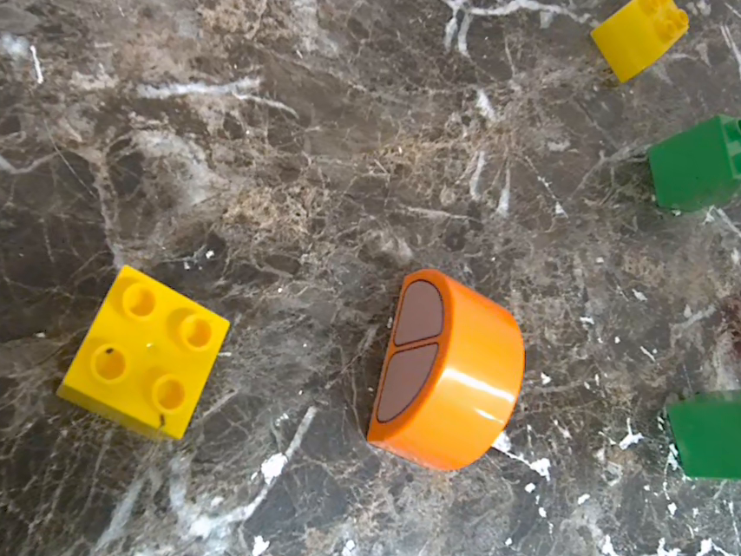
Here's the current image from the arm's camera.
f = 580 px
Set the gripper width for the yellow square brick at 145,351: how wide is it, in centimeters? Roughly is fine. 3 cm
